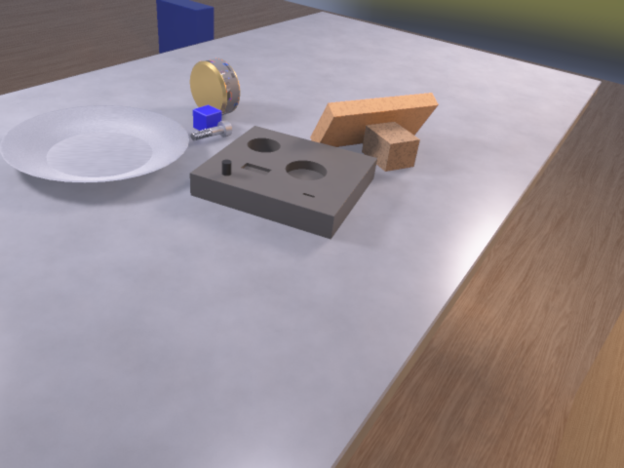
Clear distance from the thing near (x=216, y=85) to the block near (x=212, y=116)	0.5 inches
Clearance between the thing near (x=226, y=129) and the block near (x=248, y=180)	1.5 inches
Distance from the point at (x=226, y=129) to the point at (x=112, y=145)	6.2 inches
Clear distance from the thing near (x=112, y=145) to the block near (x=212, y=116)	1.4 inches
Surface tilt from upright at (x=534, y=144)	90°
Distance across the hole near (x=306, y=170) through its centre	2.0 inches
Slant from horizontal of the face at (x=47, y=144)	18°
